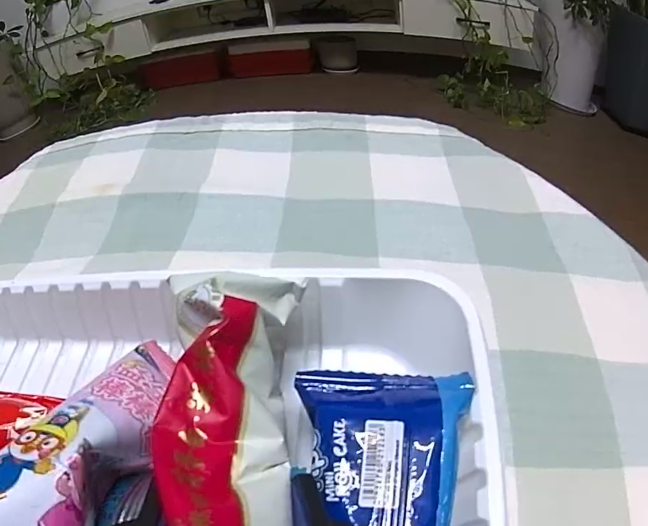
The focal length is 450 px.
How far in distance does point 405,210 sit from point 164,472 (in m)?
0.20

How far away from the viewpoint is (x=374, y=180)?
27.9 cm

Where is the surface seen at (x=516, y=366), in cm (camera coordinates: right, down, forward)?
(8.4, 3.9, 17.6)

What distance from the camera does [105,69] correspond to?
5.281 ft

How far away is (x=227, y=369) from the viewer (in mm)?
117

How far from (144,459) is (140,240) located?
0.16 metres

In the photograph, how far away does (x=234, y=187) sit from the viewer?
276 millimetres

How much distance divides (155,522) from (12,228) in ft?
0.92

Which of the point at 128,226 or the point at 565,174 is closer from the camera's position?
the point at 128,226

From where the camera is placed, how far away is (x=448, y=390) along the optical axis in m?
0.13

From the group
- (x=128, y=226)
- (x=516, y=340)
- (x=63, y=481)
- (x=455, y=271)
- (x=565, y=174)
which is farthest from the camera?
(x=565, y=174)

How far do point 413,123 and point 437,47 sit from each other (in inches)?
71.47

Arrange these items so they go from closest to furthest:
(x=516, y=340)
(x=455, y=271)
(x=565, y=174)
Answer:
(x=516, y=340) < (x=455, y=271) < (x=565, y=174)

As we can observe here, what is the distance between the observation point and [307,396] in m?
0.13

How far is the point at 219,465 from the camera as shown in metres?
0.10

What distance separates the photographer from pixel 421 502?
0.344 feet

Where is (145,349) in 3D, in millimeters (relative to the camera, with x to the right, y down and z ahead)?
(-62, 29, 144)

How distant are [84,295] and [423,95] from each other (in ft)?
5.44

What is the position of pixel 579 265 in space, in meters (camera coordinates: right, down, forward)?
(0.143, -0.008, 0.223)

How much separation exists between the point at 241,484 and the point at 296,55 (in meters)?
1.90

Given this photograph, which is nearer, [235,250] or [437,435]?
[437,435]

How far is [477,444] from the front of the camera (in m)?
0.12
